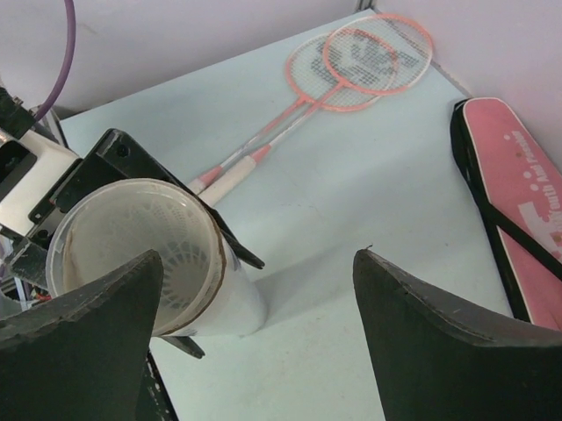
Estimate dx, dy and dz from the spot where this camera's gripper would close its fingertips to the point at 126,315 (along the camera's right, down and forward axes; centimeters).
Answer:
(-3.5, 1.3, -4.1)

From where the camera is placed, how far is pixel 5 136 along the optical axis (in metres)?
0.18

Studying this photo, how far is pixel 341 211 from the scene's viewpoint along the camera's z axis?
61.1 centimetres

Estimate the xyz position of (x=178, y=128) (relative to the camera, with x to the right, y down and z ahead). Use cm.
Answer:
(-18.4, -14.7, 66.6)

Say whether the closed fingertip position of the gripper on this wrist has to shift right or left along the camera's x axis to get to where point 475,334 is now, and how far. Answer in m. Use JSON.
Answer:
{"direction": "right", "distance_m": 0.045}

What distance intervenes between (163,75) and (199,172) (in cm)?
26.6

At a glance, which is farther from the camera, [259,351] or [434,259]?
[434,259]

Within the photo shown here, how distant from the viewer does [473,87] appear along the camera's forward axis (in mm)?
754

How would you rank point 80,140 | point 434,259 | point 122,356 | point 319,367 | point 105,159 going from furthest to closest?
point 80,140 → point 434,259 → point 319,367 → point 105,159 → point 122,356

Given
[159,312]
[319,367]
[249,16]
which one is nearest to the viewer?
[159,312]

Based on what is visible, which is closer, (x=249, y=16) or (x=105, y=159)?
(x=105, y=159)

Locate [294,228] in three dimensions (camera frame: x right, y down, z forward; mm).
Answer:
(20, 28, 592)

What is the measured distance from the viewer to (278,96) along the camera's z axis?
0.72 metres

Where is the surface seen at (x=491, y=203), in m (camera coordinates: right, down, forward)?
(0.331, -0.010, 0.617)

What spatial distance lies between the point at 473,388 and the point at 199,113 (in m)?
0.68

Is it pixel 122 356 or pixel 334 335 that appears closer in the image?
pixel 122 356

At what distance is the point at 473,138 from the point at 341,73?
0.27 meters

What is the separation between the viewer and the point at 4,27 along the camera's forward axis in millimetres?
538

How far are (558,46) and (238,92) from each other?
1.706 feet

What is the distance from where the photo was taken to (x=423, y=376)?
8.8cm

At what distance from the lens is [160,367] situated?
1.583 ft

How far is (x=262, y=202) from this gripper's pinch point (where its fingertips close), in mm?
461

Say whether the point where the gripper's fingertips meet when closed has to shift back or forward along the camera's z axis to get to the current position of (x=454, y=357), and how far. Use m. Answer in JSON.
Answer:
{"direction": "back", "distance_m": 0.075}

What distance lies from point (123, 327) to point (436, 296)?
0.09 m

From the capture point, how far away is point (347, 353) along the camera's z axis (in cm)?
51.0

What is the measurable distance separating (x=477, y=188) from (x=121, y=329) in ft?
2.13

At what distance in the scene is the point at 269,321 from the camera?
0.52 m
